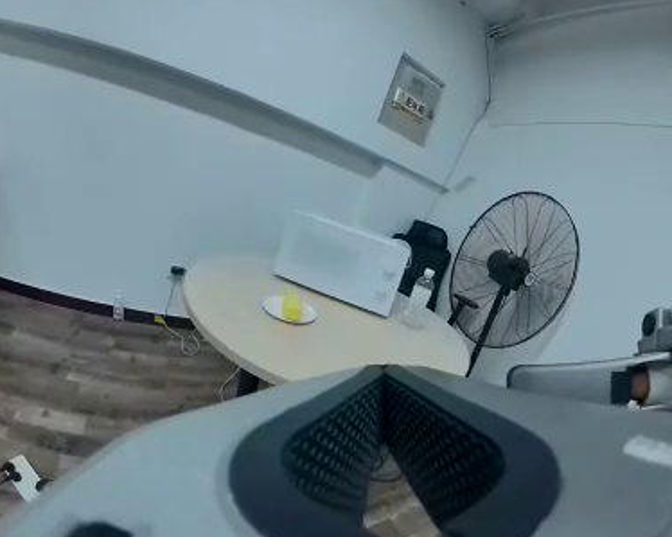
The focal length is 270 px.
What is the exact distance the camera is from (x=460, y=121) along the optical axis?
6.112ft

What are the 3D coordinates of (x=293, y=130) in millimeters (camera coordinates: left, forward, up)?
(286, 1590, 869)

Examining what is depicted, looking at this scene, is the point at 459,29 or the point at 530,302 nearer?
the point at 530,302

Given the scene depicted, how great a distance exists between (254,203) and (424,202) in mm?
1292

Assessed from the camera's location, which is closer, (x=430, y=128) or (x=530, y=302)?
(x=530, y=302)

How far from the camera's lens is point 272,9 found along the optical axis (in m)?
1.136

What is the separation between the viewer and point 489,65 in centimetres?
176.1

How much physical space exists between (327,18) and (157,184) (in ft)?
4.623

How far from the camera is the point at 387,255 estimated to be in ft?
2.968

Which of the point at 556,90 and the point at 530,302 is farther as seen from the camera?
the point at 556,90

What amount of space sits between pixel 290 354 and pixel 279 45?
1.585m

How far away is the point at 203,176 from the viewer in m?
1.487

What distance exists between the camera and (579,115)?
120.2 centimetres

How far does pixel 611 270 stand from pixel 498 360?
2.902 feet

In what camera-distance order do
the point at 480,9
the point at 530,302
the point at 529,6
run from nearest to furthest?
the point at 530,302 → the point at 529,6 → the point at 480,9

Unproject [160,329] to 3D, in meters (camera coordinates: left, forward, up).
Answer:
(1.116, 1.614, -0.403)

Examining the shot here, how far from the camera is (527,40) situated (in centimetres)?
146.4

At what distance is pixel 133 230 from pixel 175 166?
44.7 cm

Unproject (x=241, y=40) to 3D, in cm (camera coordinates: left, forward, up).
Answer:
(55.5, 115.8, 121.2)

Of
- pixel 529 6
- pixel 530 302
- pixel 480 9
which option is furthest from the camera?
pixel 480 9

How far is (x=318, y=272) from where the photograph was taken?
980 mm

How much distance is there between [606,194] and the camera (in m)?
1.084

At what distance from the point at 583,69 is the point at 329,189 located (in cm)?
207.2
